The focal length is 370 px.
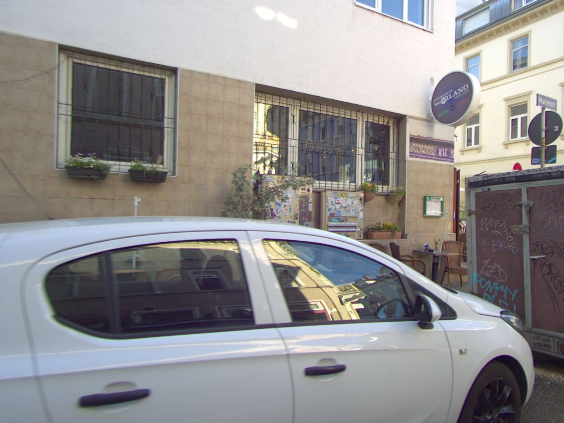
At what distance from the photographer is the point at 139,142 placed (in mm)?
11464

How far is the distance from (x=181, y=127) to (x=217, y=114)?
572mm

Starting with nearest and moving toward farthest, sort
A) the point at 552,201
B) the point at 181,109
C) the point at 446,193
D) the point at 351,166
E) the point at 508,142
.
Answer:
the point at 552,201 → the point at 181,109 → the point at 351,166 → the point at 446,193 → the point at 508,142

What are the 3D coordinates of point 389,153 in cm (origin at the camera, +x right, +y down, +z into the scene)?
(223, -115, 765)

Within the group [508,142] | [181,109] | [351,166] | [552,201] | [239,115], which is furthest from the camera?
[508,142]

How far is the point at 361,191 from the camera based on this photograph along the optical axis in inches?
273

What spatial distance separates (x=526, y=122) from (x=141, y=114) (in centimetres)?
873

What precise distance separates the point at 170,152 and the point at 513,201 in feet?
14.3

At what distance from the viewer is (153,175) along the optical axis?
507 centimetres

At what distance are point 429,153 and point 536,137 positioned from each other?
190 cm

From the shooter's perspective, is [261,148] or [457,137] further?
[457,137]

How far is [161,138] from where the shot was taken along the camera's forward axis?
5508 mm

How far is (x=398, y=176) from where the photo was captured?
7506 millimetres

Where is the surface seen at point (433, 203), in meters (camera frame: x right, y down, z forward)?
(3.19, -0.17, 7.76)

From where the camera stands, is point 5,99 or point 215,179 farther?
point 215,179

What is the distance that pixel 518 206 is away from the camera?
3647mm

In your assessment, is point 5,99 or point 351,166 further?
point 351,166

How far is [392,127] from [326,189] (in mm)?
2249

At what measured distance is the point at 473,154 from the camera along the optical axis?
22465 millimetres

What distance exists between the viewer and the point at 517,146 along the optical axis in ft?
66.1

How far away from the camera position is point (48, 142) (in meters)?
4.68

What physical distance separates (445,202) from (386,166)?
1.62 meters

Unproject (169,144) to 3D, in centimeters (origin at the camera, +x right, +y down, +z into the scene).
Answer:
(-161, -93, 549)
